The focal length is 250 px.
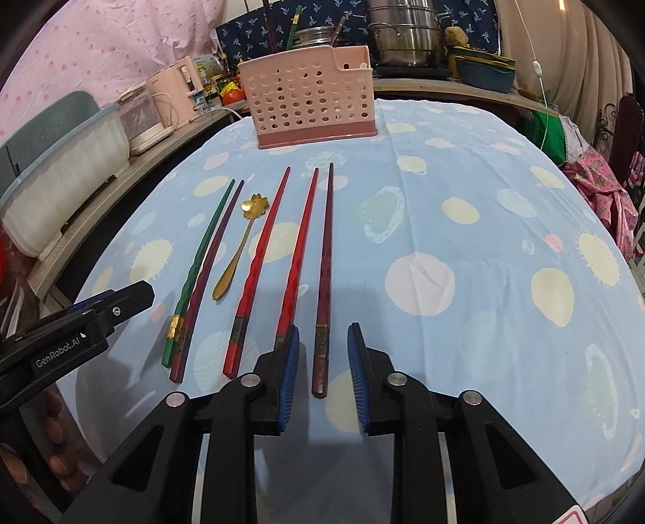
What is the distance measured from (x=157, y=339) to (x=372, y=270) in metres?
0.168

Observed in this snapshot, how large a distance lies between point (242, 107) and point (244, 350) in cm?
82.6

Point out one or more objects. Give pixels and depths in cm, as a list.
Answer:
- pink basket [313, 109]: 30.1 cm
- gold spoon [238, 250]: 20.2 cm
- dark stick [324, 282]: 16.3 cm
- blue cloth [463, 225]: 17.5 cm

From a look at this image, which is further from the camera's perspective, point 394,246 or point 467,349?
point 394,246

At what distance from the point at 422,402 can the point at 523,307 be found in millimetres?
115

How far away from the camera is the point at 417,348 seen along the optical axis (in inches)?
4.87

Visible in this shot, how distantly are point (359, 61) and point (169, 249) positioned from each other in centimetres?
37.5

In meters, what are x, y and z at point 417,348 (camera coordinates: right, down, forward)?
(0.050, 0.042, 0.124)

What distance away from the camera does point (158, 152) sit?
422 millimetres

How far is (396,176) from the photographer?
0.762 feet

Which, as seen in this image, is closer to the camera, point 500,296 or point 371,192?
point 500,296

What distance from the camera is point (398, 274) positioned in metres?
0.158

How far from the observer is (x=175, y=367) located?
0.441 ft

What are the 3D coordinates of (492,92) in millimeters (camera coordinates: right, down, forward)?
(546, -579, 511)

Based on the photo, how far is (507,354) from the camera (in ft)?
0.353

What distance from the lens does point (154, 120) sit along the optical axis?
540mm

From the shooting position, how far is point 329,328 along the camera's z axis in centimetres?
14.0

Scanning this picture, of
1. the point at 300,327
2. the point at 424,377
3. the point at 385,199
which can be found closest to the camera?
the point at 424,377
